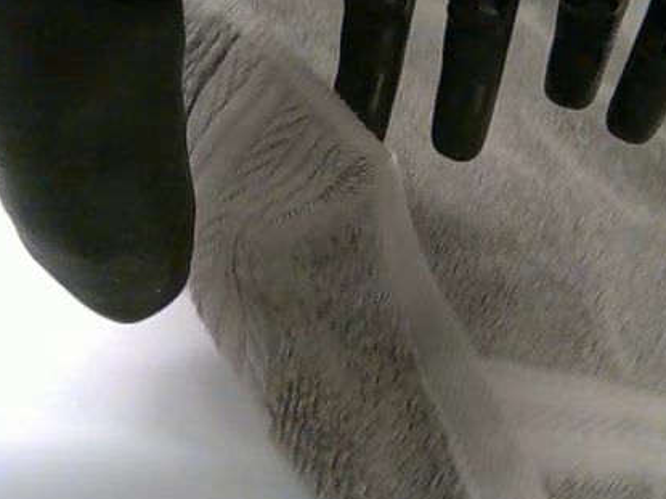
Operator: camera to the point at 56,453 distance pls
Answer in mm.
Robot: 135 millimetres
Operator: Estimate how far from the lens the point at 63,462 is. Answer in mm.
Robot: 134 millimetres
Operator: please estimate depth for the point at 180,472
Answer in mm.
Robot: 140 millimetres
